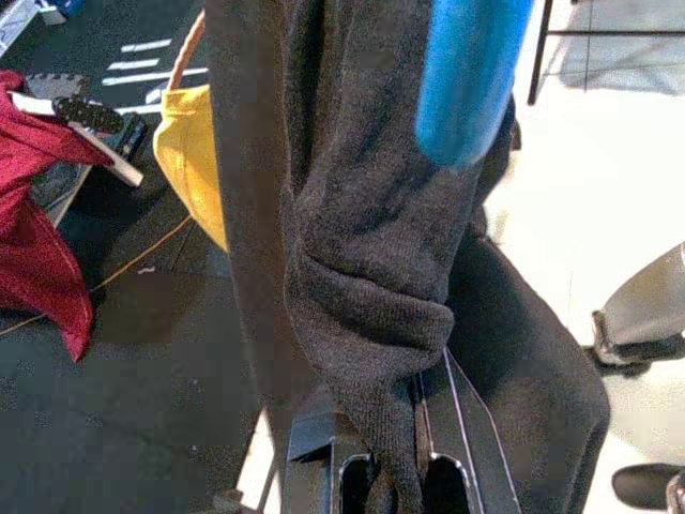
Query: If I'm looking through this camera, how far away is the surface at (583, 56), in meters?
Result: 1.14 meters
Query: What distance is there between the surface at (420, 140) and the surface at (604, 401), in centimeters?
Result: 10 centimeters
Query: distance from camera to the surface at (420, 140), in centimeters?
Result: 6 centimeters
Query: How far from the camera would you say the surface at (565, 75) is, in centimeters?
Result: 112 centimeters
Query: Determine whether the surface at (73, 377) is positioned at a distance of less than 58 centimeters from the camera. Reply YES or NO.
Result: NO
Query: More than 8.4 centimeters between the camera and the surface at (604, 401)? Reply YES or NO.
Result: YES
